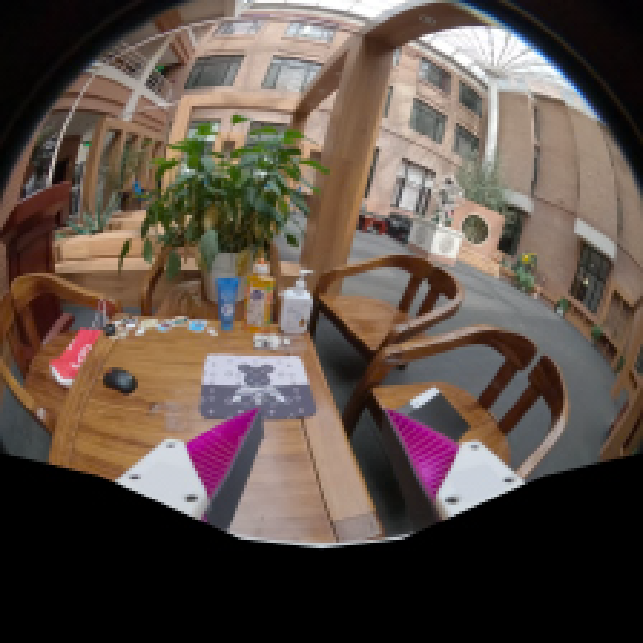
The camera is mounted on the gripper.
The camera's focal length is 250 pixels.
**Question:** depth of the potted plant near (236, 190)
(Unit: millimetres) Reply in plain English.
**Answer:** Relative to the camera, the potted plant near (236, 190) sits at a depth of 966 mm.

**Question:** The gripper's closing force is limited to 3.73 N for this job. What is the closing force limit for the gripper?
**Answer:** The closing force limit is 3.73 N.

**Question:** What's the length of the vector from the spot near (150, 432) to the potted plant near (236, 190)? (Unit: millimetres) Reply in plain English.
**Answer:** A string stretched from the spot near (150, 432) to the potted plant near (236, 190) would measure 997 mm.

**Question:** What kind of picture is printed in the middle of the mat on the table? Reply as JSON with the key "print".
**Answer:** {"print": "cartoon bear-like figure"}

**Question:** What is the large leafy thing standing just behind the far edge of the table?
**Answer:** It is a green potted plant.

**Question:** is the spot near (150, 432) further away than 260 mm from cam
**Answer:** yes

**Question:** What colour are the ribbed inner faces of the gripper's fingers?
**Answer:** They are bright magenta.

